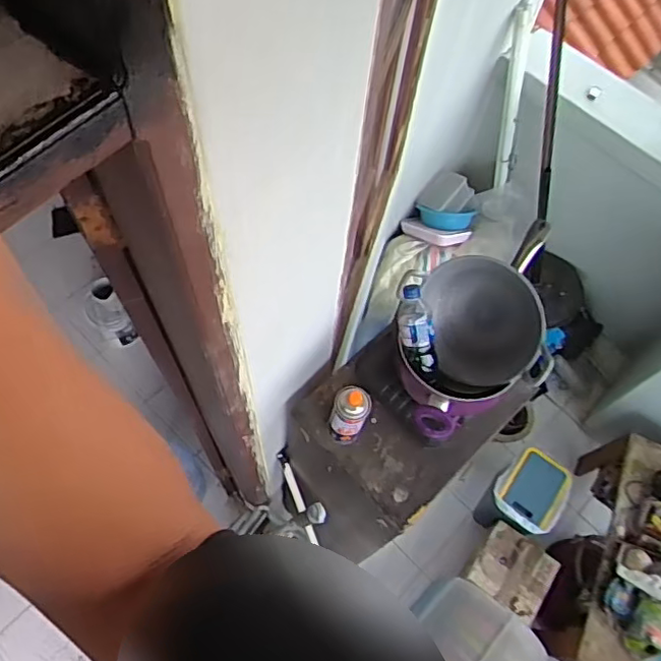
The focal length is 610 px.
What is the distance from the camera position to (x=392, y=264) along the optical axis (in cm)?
233.8

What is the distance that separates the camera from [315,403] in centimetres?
132.1

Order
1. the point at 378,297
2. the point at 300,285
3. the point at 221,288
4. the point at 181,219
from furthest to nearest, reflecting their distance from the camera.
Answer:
the point at 378,297
the point at 300,285
the point at 221,288
the point at 181,219

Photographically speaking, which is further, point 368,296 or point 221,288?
point 368,296

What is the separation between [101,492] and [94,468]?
0.011 metres

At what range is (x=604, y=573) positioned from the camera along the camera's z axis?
254.1 centimetres

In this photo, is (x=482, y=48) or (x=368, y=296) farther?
(x=368, y=296)

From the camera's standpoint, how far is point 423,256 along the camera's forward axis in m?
2.309

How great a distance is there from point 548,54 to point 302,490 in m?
1.529

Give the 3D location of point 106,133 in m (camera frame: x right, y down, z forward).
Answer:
(-0.154, -0.135, 0.421)

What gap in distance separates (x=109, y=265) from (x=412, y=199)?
72.40 inches

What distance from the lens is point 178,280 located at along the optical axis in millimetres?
692

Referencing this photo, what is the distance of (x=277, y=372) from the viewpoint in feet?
4.306

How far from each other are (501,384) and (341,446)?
0.361 metres

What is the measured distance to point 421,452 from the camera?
130.6 cm

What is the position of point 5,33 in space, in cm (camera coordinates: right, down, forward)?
(-22.2, -20.3, 41.8)

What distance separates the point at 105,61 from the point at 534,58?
6.382 feet

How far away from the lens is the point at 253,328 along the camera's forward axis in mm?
1272

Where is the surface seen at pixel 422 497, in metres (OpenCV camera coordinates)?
(0.198, 0.359, 1.315)

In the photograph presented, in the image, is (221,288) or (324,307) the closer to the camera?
(221,288)

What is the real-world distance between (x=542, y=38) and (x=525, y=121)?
35.8 cm

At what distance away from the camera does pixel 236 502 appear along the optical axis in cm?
221.6

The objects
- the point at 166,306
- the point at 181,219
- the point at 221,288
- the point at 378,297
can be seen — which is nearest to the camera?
the point at 181,219
